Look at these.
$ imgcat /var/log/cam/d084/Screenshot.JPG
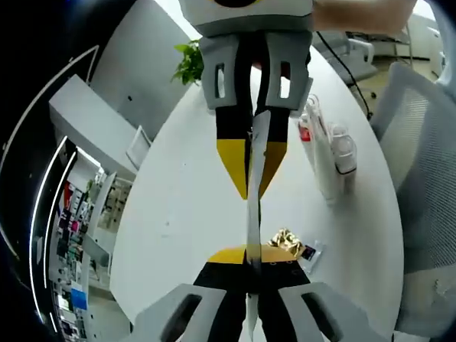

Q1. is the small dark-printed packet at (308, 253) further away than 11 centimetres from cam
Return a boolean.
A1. True

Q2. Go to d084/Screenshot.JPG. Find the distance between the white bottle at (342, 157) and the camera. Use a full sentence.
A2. The depth of the white bottle at (342, 157) is 15.6 centimetres.

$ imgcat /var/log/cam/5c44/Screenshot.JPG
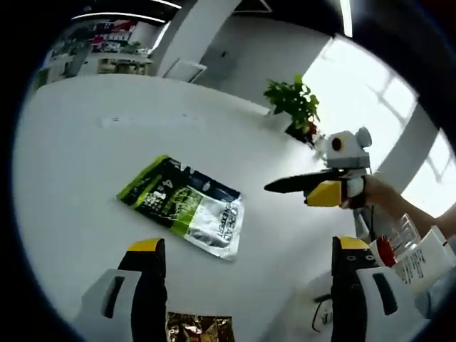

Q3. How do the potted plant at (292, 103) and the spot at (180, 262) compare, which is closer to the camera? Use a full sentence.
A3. In the comparison between the potted plant at (292, 103) and the spot at (180, 262), the closer to the camera is the spot at (180, 262).

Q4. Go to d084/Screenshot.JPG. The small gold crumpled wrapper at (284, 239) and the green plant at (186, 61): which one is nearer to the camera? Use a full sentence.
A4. From the camera's viewpoint, the closer of the small gold crumpled wrapper at (284, 239) and the green plant at (186, 61) is the small gold crumpled wrapper.

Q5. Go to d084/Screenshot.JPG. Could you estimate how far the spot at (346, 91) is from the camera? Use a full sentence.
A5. The spot at (346, 91) sits 32.7 centimetres from the camera.

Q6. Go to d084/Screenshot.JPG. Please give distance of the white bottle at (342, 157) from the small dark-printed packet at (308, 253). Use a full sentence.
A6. The vector from the white bottle at (342, 157) to the small dark-printed packet at (308, 253) has a length of 16.2 centimetres.

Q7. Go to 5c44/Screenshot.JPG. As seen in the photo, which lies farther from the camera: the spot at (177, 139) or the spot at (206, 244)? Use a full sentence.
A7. Depth comparison of the spot at (177, 139) and the spot at (206, 244): the farther is the spot at (177, 139).

